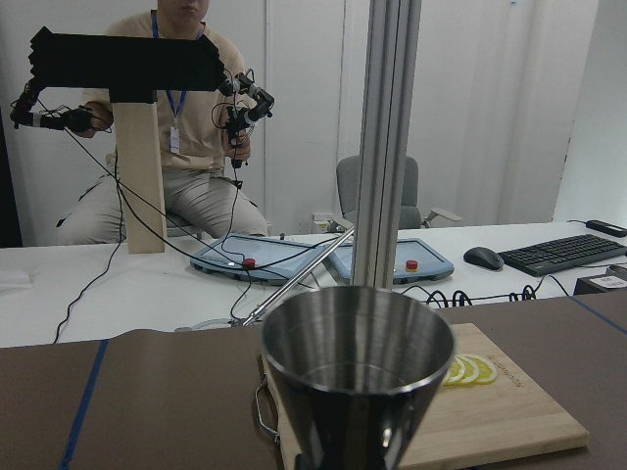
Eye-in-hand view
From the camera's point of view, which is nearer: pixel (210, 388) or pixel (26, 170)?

Pixel (210, 388)

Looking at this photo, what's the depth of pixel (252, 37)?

240.1 cm

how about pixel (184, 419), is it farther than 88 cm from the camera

No

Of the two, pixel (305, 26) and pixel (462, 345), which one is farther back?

Pixel (305, 26)

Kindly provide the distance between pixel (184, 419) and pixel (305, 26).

234.8 cm

